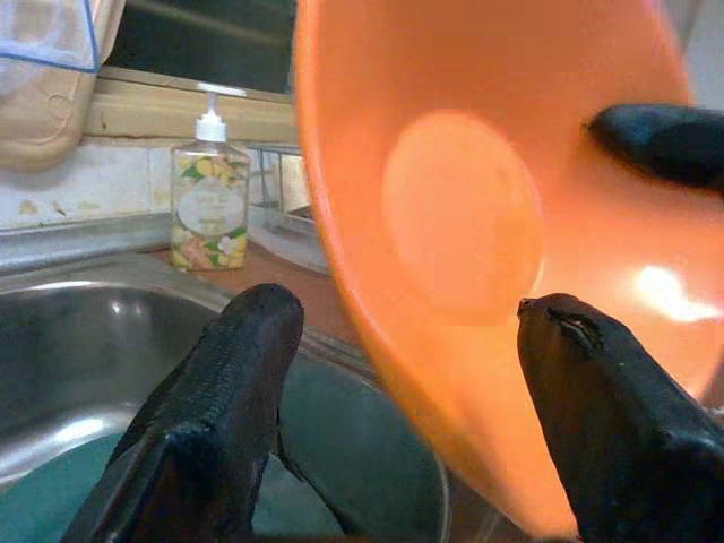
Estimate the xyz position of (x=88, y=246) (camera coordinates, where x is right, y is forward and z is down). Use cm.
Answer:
(-27.8, 45.4, -2.8)

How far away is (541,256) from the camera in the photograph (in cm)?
19.1

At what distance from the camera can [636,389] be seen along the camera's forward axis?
0.213ft

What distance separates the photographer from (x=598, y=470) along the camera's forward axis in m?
0.07

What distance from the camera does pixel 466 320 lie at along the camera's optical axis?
6.29 inches

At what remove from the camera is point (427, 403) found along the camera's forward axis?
10.4 centimetres

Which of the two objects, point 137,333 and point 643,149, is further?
point 137,333

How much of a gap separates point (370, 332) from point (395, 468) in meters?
0.23

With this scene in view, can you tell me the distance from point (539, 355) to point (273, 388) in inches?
2.08

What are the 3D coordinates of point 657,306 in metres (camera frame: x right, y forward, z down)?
(0.121, 0.187, 0.013)

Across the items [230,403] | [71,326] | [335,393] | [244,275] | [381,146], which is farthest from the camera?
[244,275]

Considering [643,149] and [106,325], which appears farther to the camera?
[106,325]

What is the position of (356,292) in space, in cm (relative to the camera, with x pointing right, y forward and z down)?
(-0.2, 10.1, 0.4)

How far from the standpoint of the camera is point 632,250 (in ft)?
0.65

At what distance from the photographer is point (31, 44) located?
36.9 cm

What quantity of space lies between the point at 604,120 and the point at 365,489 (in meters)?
0.27

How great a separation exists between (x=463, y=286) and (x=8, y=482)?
39.0 centimetres

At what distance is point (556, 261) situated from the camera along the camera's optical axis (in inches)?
7.53

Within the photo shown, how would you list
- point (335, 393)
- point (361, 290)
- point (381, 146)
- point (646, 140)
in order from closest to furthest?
1. point (361, 290)
2. point (381, 146)
3. point (646, 140)
4. point (335, 393)

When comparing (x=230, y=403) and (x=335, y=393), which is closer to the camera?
(x=230, y=403)

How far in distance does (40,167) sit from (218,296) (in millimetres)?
212

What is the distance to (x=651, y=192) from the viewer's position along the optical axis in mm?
205

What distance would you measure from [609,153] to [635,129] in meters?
0.01
